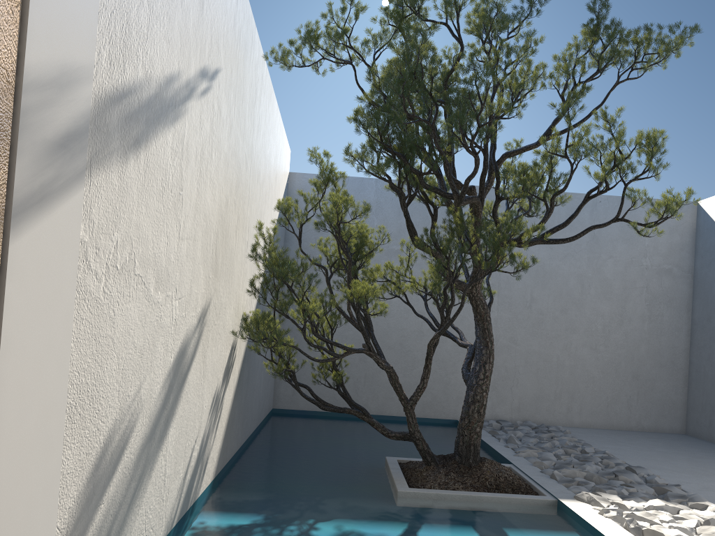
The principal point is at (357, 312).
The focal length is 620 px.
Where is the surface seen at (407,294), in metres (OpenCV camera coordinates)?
(0.58, -0.22, 7.20)

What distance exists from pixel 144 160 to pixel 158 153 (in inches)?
6.1

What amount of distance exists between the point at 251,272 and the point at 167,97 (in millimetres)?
2460

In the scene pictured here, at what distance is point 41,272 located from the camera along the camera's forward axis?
145 centimetres

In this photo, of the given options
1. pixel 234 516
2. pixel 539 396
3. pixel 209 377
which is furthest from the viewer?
pixel 539 396

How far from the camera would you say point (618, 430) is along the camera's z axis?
7.16 meters

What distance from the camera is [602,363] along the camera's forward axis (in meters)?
7.25

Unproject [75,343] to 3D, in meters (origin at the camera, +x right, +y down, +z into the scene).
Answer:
(-0.76, 0.08, 1.67)

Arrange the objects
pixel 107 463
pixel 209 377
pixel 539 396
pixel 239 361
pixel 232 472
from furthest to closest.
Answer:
pixel 539 396, pixel 239 361, pixel 232 472, pixel 209 377, pixel 107 463

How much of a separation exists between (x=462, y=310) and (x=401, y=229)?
119 centimetres

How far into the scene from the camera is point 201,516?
3.21 metres

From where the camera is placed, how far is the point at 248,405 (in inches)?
202

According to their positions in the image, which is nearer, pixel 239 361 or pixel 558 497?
pixel 558 497

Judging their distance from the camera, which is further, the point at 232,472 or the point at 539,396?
the point at 539,396

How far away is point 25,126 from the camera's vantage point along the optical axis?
1330 mm

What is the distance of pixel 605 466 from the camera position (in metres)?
4.99

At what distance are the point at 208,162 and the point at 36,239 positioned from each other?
177cm

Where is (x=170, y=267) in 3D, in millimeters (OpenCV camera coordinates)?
(-767, -185, 2526)

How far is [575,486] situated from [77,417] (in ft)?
11.3

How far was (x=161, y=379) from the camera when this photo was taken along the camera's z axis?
8.24 ft

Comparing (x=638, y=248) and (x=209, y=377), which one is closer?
(x=209, y=377)

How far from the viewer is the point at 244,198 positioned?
421 centimetres

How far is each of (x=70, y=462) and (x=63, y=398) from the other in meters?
0.20
